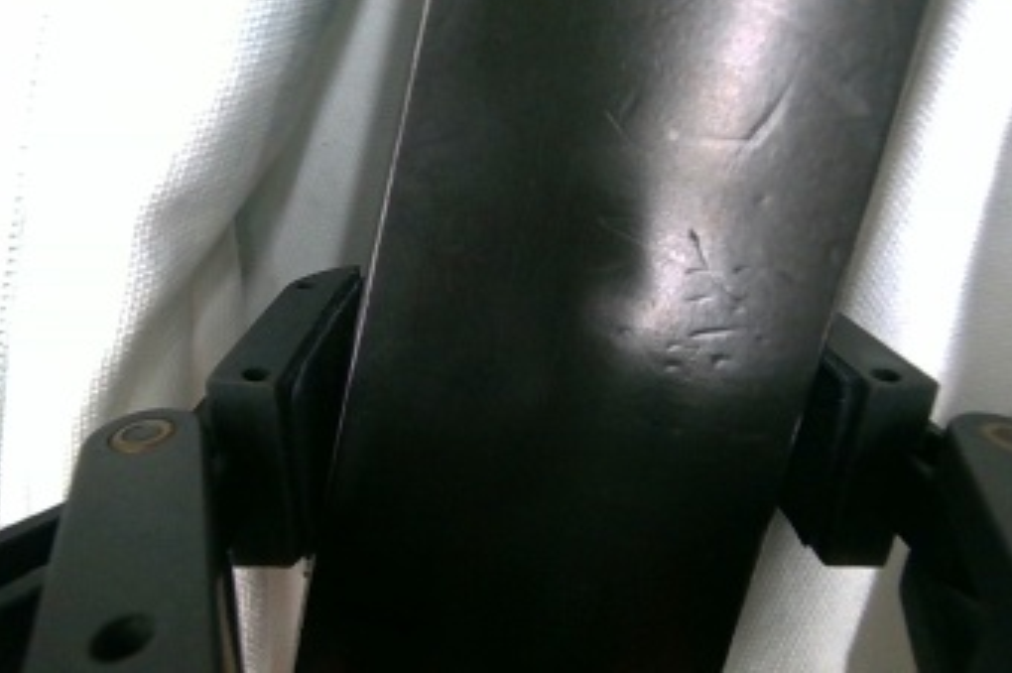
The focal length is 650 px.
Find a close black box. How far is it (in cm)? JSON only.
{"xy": [584, 332], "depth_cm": 6.5}
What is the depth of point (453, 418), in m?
0.067
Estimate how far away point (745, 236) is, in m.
0.063
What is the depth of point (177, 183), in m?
0.083
